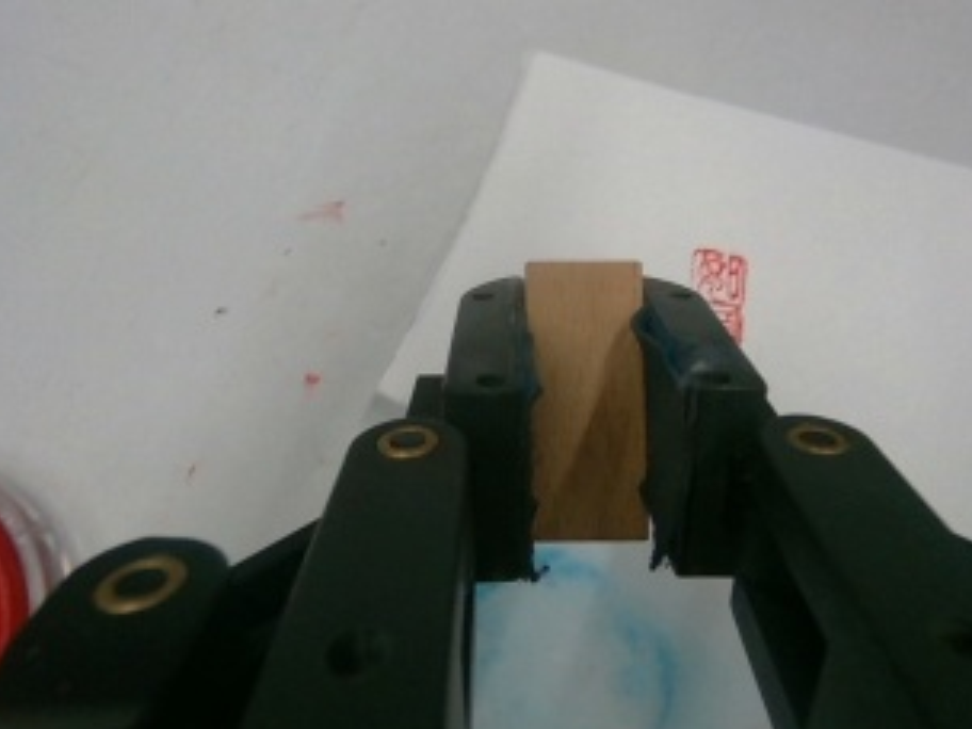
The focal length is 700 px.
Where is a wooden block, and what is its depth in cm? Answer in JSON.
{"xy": [583, 295], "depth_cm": 10.5}
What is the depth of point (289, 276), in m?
0.170
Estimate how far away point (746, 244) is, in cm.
16.7
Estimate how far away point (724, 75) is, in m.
0.178
